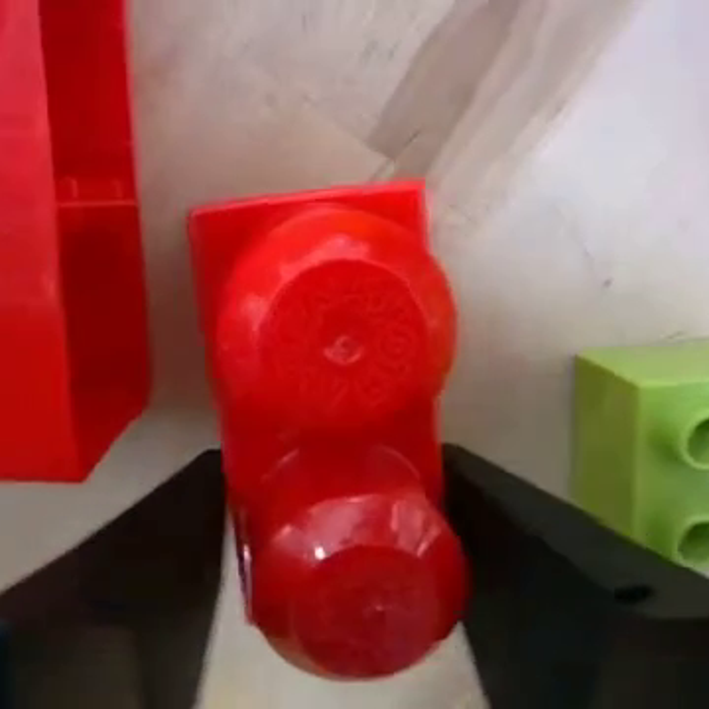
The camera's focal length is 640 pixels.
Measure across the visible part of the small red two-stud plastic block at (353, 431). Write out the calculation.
True size ≈ 2.6 cm
Endpoints: (223, 451), (435, 420)
Size in the image = √((435 − 223)² + (451 − 420)²) = 214 px
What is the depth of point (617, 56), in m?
0.095
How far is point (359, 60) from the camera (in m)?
0.093
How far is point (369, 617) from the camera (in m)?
0.071
